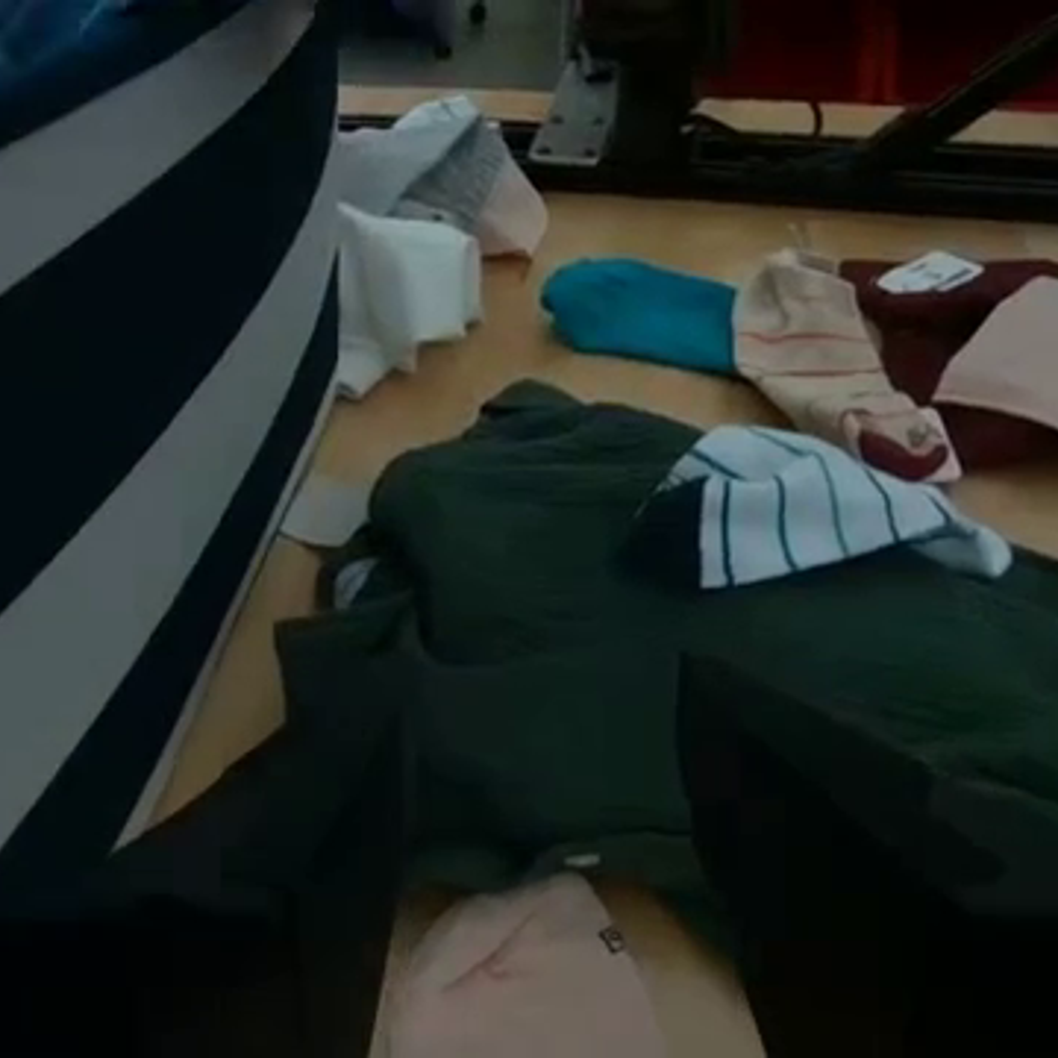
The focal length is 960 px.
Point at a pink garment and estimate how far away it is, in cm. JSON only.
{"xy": [524, 988], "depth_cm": 27.5}
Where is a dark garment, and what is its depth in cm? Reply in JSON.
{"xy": [930, 321], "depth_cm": 50.4}
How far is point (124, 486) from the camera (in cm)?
23.3
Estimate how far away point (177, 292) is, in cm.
22.7
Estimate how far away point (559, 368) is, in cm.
50.8
